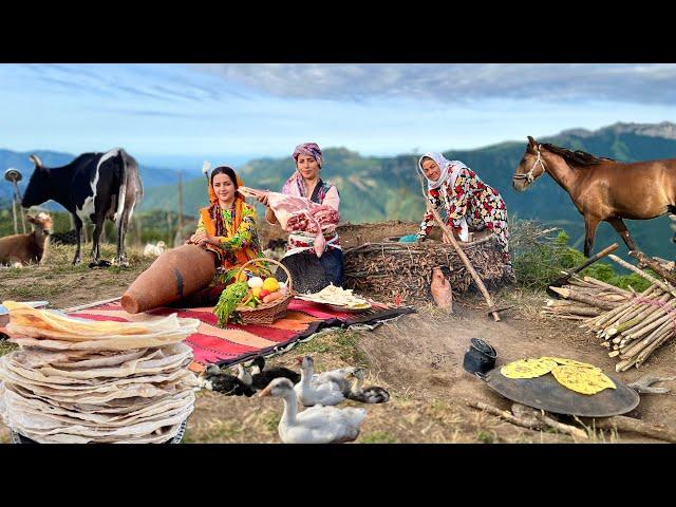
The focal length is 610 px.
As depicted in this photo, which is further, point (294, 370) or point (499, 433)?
point (294, 370)

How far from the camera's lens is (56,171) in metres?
8.45

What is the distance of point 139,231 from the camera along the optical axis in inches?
479

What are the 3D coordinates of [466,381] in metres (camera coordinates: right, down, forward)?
(1.10, 1.10, 5.23)

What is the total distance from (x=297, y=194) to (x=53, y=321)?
3.87 meters

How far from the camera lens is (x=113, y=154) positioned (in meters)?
8.16

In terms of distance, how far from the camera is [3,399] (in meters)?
3.36

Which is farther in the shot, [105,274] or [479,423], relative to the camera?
[105,274]

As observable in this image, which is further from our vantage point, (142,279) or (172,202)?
(172,202)

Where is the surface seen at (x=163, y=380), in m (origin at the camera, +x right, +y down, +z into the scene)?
(-0.89, 0.65, 3.13)

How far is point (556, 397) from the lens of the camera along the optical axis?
4.34 meters

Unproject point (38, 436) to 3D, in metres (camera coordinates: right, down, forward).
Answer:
(-1.53, 0.94, 3.13)

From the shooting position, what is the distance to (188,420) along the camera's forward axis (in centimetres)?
358

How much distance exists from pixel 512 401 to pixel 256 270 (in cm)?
272

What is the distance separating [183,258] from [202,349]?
49.3 inches

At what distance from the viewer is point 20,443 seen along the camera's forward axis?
3.25m

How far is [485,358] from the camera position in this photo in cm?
528

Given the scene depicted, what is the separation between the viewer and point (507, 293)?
7.62 meters

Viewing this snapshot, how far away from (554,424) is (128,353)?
281cm

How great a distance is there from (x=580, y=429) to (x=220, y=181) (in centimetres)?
391

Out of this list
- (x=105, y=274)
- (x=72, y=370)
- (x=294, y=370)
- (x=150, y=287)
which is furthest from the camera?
(x=105, y=274)

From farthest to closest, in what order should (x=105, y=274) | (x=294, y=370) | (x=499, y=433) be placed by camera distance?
(x=105, y=274) > (x=294, y=370) > (x=499, y=433)

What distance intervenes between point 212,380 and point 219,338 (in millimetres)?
1029
